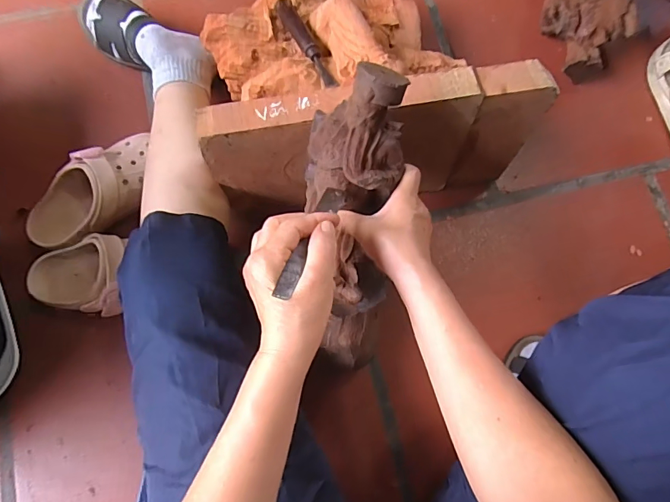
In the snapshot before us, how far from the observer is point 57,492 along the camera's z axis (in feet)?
1.928

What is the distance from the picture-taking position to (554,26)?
0.675 metres

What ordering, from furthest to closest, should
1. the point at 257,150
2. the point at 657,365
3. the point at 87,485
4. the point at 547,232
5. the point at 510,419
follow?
1. the point at 547,232
2. the point at 87,485
3. the point at 257,150
4. the point at 510,419
5. the point at 657,365

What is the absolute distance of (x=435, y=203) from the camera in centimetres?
66.7

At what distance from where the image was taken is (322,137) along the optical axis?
0.433m

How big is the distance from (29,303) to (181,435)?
0.385 m

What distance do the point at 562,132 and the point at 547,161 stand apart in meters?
0.058

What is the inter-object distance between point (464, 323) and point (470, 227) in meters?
0.362

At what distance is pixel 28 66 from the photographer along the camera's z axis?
0.736 metres

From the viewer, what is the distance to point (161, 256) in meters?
0.449

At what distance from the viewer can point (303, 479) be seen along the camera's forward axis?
0.429 meters

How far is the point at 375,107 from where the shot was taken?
37.9 cm

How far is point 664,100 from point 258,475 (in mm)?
830

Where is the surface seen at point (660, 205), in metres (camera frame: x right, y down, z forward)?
(0.528, -0.075, 0.666)

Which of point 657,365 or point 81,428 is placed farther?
point 81,428

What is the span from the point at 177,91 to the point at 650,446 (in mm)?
638

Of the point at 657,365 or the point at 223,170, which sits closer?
the point at 657,365

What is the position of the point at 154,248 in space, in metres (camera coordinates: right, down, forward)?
(-0.186, -0.002, 0.450)

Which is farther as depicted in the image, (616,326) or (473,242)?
(473,242)

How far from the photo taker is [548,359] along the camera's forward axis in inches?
12.36

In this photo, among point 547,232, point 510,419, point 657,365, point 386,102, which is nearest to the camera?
point 657,365

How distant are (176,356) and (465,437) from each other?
0.275m

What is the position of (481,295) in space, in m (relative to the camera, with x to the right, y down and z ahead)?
(0.226, 0.068, 0.647)
